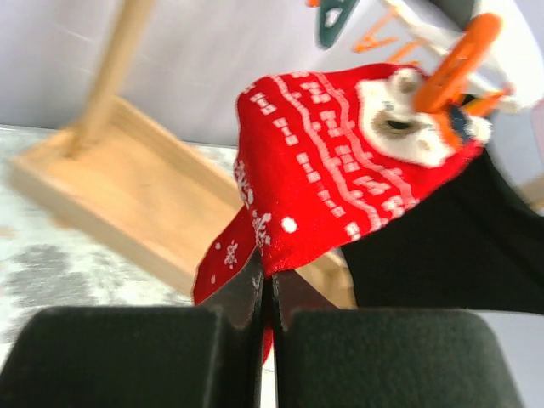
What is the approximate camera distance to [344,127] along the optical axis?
0.502 feet

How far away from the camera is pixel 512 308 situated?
1.128 ft

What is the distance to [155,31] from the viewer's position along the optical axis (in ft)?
1.716

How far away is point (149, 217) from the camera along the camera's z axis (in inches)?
21.26

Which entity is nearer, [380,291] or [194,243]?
[380,291]

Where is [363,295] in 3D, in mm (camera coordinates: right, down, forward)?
(131, 126, 478)

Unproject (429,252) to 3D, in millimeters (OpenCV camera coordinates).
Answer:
(196, 55, 414)

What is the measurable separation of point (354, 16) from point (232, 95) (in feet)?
0.976

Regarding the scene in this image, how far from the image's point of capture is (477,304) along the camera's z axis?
1.222ft

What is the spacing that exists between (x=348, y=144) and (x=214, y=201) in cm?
52.5

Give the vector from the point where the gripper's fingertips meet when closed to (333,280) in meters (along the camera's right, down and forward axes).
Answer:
(0.133, 0.138, 0.569)

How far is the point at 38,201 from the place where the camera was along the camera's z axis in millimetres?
443

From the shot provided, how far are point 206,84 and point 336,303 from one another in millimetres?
495

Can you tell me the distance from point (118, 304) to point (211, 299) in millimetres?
415

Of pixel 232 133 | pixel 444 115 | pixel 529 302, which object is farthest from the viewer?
pixel 232 133

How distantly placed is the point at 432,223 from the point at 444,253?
0.131ft

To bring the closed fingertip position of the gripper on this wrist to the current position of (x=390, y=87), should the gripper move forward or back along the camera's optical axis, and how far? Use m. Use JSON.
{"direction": "forward", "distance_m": 0.026}

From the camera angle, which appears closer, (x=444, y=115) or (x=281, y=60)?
(x=444, y=115)

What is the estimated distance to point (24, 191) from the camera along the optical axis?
43.7 centimetres

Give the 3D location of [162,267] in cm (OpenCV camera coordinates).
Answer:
(-15.6, 8.5, 47.6)

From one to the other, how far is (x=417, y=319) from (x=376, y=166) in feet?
0.405

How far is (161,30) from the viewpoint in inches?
20.69

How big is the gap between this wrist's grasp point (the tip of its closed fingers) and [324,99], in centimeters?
7.5

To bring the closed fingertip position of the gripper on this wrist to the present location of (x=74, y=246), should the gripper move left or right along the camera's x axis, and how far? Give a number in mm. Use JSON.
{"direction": "left", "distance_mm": 266}

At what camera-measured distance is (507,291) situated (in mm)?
348

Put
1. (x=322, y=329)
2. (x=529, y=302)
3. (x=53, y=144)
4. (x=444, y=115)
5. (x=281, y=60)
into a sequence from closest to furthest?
(x=322, y=329)
(x=444, y=115)
(x=529, y=302)
(x=53, y=144)
(x=281, y=60)

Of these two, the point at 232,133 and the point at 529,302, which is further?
the point at 232,133
